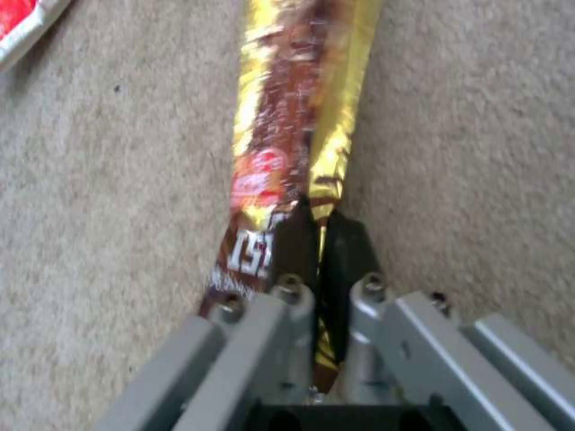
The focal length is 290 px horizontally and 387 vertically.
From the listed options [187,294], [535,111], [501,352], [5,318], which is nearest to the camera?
[501,352]

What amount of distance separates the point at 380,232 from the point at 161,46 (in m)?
0.169

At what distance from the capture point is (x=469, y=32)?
131 millimetres

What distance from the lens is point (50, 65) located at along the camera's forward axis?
0.765 ft

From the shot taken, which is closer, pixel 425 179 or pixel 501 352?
pixel 501 352

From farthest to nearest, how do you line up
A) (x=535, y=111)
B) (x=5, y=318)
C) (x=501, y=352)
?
(x=5, y=318) > (x=535, y=111) > (x=501, y=352)

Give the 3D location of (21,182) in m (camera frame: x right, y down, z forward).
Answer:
(-0.203, -0.020, 0.220)

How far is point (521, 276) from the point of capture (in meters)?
0.111

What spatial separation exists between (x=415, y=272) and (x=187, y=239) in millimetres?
118

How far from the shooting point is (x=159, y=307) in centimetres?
16.2

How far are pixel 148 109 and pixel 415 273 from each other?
175 mm

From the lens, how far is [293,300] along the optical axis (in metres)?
0.089

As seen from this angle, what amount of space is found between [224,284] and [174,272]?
43 millimetres

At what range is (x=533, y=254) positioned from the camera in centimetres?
11.0

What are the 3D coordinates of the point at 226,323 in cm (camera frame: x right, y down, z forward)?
(-1.8, 2.4, 8.6)

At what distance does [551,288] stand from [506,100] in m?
0.059

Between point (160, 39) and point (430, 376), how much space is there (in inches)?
8.37

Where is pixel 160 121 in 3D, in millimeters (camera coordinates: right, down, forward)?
(-81, -46, 184)

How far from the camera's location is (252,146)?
0.138 m

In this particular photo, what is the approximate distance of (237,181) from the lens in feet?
0.459

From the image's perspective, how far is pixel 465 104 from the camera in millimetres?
127

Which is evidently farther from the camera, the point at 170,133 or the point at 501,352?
the point at 170,133

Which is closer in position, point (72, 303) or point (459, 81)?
point (459, 81)
